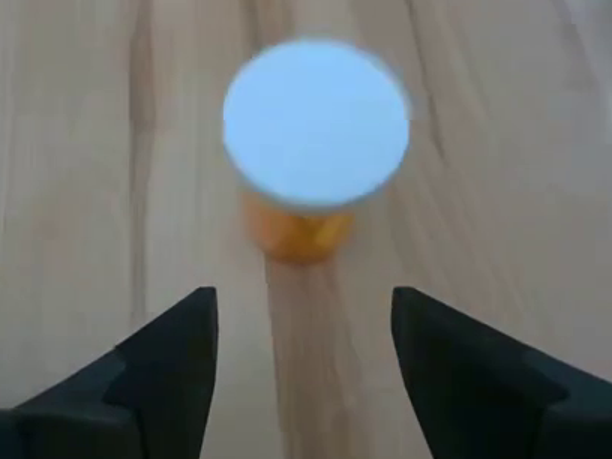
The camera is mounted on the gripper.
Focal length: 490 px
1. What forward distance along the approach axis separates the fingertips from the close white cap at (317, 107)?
approx. 22mm
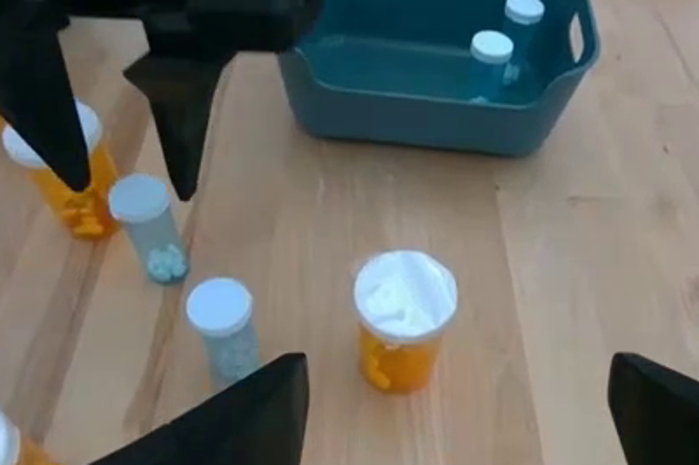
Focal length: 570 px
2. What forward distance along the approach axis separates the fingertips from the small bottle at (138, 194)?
approx. 169mm
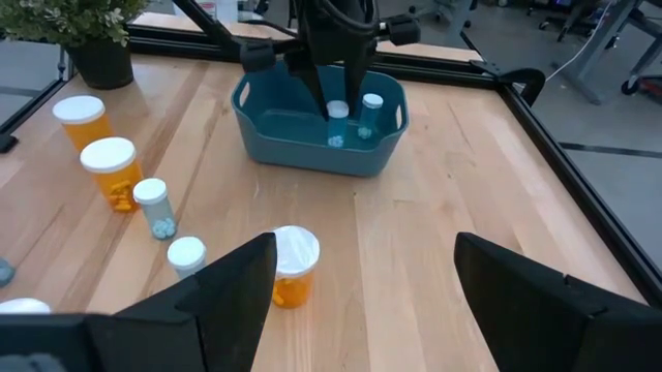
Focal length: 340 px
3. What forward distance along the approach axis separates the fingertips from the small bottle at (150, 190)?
approx. 174mm
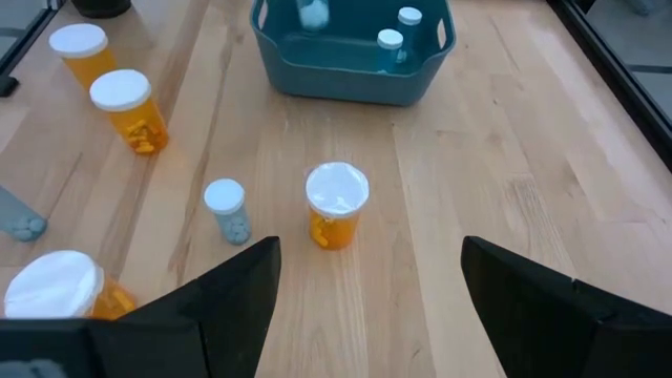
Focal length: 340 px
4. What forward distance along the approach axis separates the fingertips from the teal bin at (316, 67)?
approx. 261mm
